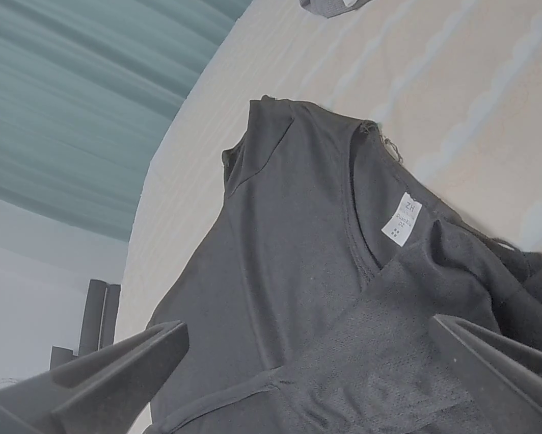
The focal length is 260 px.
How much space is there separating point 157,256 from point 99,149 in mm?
1532

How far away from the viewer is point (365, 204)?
7.52 inches

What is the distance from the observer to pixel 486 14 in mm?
131

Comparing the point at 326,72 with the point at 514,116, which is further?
the point at 326,72

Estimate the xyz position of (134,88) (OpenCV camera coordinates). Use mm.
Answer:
(-865, -767, 1439)

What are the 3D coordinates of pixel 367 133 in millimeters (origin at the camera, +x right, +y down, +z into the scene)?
(80, -69, 204)

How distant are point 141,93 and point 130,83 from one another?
9.3 cm

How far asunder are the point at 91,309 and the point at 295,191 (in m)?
2.421

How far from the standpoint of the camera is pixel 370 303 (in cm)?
15.8

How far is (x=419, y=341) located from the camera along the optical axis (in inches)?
4.78

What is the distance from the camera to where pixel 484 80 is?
13.1 cm

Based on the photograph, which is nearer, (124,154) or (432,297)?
(432,297)

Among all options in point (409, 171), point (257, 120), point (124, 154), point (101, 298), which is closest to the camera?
point (409, 171)

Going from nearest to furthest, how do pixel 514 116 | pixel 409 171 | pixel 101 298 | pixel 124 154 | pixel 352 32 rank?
pixel 514 116 < pixel 409 171 < pixel 352 32 < pixel 124 154 < pixel 101 298

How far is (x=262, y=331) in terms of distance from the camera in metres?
0.240

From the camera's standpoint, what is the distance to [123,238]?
8.221 feet

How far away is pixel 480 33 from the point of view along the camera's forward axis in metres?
0.136

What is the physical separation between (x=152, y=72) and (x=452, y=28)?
165.5 cm

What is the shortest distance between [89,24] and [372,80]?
1.693 meters

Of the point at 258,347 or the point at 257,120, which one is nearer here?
the point at 258,347

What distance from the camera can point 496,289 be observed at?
99 millimetres

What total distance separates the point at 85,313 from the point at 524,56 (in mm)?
2636

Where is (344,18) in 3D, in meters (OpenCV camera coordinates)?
(0.096, -0.274, 0.295)
